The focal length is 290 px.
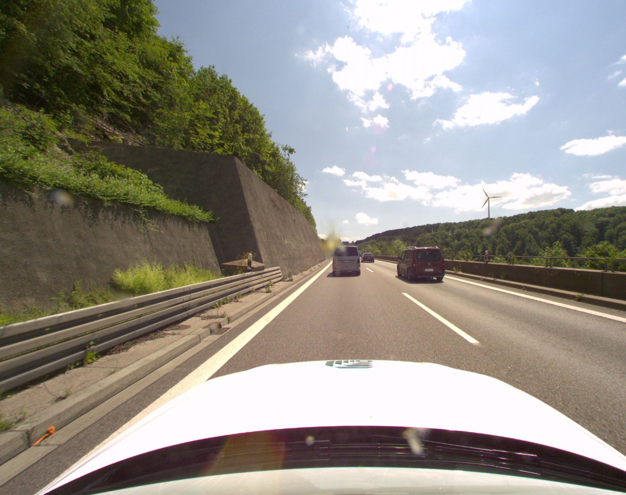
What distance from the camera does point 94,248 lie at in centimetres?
659

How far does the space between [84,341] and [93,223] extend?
151 inches

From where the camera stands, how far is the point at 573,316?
6063 millimetres

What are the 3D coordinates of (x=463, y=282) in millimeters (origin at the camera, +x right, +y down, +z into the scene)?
(7441, 1715, 13408)

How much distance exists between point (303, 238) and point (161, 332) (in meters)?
22.9

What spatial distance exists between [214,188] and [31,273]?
8.41m

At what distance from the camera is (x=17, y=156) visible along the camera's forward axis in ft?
18.2

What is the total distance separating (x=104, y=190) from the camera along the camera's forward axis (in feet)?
23.4

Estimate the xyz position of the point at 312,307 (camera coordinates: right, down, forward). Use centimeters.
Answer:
(3, 166, 810)

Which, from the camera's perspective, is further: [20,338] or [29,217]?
[29,217]

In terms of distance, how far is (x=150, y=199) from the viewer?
8.75 metres

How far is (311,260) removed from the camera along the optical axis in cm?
2915

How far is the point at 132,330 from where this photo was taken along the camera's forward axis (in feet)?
15.8

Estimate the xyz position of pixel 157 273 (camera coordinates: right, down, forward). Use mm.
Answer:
(-3783, 648, 7615)

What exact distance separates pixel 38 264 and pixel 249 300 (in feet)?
15.3

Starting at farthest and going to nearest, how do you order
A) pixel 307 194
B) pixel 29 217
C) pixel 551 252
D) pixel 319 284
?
1. pixel 307 194
2. pixel 551 252
3. pixel 319 284
4. pixel 29 217

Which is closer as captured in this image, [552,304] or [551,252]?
[552,304]

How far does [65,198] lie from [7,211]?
122 cm

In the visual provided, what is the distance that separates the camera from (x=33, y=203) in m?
5.71

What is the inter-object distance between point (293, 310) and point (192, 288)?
258cm

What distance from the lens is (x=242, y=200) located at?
13.2m

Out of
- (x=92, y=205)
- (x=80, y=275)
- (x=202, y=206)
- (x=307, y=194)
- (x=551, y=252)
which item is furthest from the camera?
(x=307, y=194)

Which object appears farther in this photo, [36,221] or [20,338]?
[36,221]
